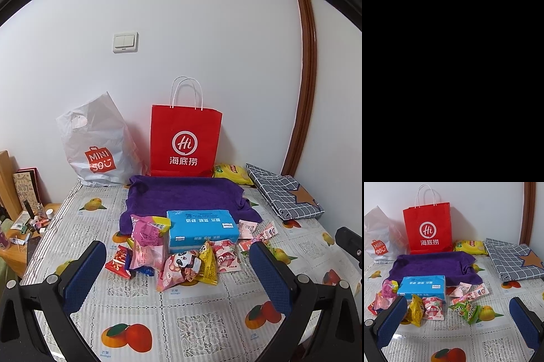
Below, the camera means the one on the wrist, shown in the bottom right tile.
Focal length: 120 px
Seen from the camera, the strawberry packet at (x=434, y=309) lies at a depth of 0.344 metres.
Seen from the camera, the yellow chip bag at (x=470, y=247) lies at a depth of 0.639 metres.
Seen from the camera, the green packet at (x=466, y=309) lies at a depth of 0.325 metres.
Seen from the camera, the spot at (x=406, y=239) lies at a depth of 0.691 metres.
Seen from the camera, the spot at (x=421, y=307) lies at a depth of 0.345 metres.
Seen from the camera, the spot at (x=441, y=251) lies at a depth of 0.624 metres.
